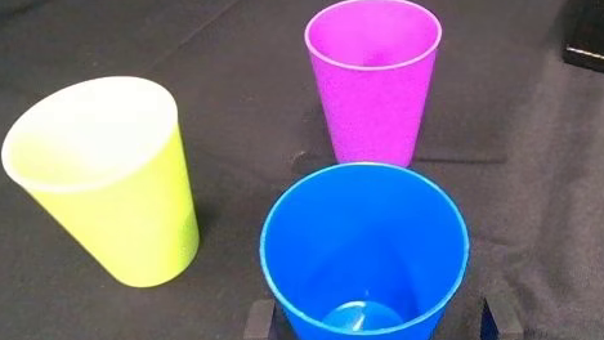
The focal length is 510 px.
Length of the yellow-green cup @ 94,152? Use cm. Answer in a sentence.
From one end to the other, the yellow-green cup @ 94,152 is roughly 8.9 cm.
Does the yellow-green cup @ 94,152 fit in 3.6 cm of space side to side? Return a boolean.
false
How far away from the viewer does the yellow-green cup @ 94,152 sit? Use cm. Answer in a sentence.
Along the camera's viewing axis, the yellow-green cup @ 94,152 is 22.4 cm out.
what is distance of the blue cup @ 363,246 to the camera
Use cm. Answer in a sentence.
Along the camera's viewing axis, the blue cup @ 363,246 is 20.6 cm out.
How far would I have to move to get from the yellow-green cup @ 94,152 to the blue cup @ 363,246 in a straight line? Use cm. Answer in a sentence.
The distance of the yellow-green cup @ 94,152 from the blue cup @ 363,246 is about 12.6 cm.
